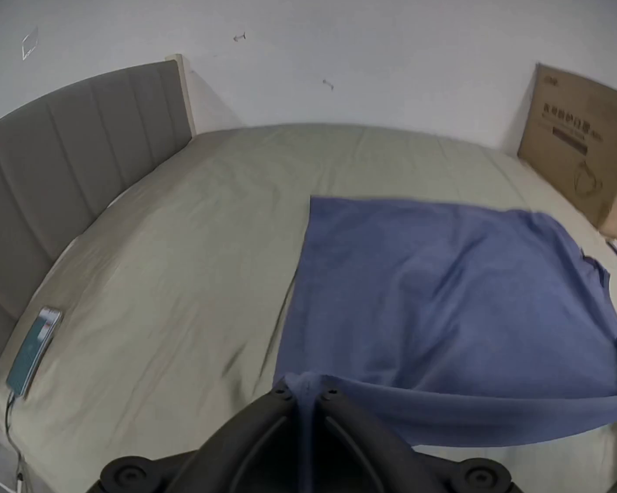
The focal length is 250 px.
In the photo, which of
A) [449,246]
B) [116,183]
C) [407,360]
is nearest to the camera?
[407,360]

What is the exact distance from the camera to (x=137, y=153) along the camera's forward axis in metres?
0.611

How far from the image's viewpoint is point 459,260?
0.984 ft

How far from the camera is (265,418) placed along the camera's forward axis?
2.61 inches

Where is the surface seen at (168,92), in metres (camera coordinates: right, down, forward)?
(-0.504, -0.575, 0.707)

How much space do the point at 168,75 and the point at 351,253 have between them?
931 mm

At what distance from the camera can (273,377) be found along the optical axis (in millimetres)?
206

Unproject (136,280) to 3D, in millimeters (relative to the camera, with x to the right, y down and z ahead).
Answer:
(-251, 44, 306)

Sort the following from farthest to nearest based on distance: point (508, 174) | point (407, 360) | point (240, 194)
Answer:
point (508, 174) > point (240, 194) > point (407, 360)

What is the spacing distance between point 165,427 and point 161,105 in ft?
3.045

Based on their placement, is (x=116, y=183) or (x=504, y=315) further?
(x=116, y=183)

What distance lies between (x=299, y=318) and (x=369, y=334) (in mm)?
75

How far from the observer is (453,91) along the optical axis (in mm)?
774

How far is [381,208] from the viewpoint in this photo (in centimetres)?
41.0

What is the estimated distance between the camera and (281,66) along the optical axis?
31.55 inches

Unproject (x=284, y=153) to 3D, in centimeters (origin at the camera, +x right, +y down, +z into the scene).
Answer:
(-6.3, -25.1, 64.4)

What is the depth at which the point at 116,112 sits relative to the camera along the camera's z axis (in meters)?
0.491

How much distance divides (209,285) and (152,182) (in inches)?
18.37

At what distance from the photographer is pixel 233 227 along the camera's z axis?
389 millimetres

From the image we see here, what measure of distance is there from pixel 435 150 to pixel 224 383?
2.736 ft

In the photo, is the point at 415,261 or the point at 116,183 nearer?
the point at 415,261

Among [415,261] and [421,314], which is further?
[415,261]

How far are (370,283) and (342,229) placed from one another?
11.2 centimetres
